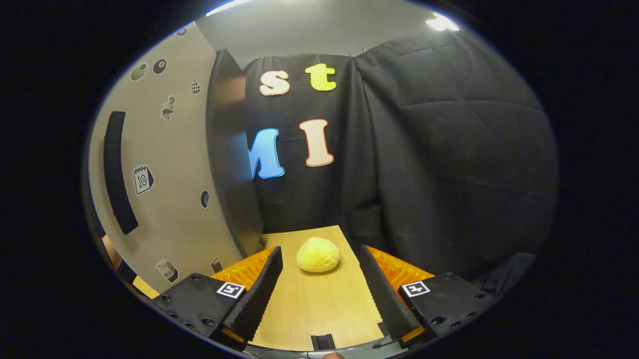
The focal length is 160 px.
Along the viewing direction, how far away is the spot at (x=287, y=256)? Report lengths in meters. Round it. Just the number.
0.63
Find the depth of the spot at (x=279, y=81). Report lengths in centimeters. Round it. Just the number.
78
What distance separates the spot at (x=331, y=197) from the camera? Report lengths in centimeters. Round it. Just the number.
96
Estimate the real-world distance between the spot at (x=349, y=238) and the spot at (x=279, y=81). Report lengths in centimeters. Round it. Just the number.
126
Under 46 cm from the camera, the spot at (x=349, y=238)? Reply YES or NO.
NO
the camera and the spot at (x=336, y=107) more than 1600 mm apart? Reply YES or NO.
NO
